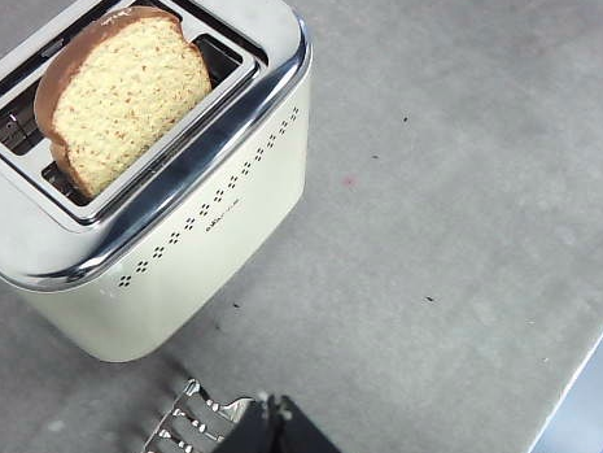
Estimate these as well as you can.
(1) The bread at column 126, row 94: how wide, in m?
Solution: 0.073 meters
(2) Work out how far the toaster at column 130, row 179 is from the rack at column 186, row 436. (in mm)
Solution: 217 millimeters
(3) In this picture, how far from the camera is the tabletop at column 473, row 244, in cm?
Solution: 52.6 centimeters
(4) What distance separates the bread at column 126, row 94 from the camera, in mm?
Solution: 336 millimeters
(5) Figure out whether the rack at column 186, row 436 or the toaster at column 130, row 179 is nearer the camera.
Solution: the toaster
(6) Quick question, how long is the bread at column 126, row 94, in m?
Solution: 0.103 meters
